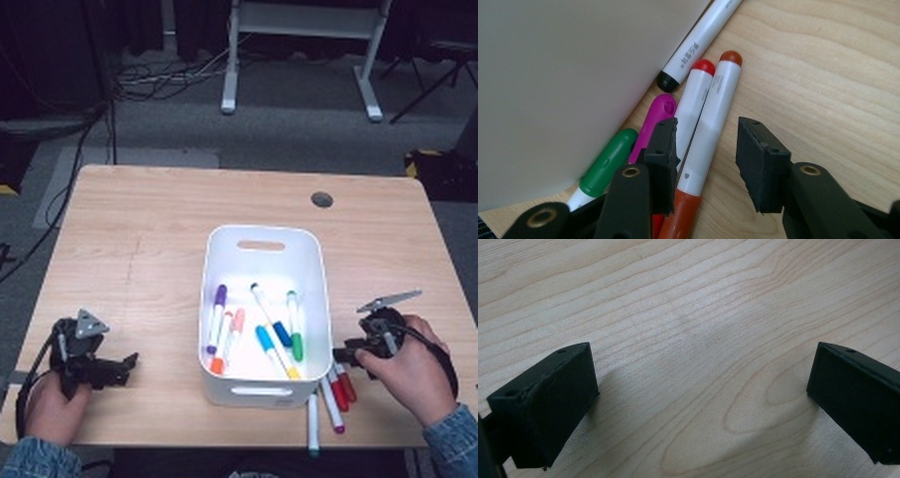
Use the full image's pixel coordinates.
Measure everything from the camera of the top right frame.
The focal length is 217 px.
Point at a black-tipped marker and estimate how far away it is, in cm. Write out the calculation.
Location: (697, 44)
Endpoints: (688, 35), (705, 48)
Span in the image = sqrt((705 - 688)^2 + (48 - 35)^2) = 21 px
Physical span ≈ 1.4 cm
Depth = focal length * physical span / span in the image = 217 * 1.4 / 21 = 14.5 cm
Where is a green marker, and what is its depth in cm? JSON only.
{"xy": [606, 162], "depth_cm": 13.1}
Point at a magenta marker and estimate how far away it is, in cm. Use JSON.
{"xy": [655, 115], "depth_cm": 12.9}
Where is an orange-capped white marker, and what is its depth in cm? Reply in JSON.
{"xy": [720, 101], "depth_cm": 12.6}
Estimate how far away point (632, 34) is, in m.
0.101
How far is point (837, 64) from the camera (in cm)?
13.1
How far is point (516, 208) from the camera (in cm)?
15.3
